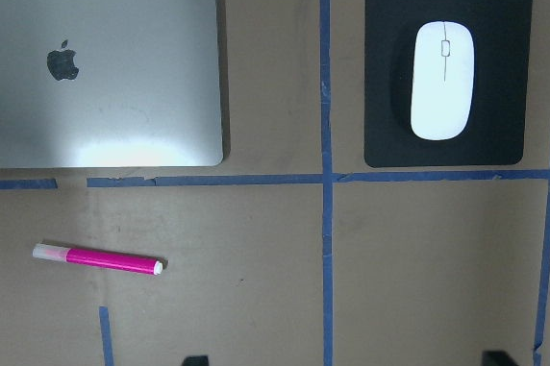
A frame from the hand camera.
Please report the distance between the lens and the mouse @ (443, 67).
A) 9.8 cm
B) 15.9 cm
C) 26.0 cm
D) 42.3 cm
D
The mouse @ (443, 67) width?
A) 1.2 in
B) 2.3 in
B
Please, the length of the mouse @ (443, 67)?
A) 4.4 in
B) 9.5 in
A
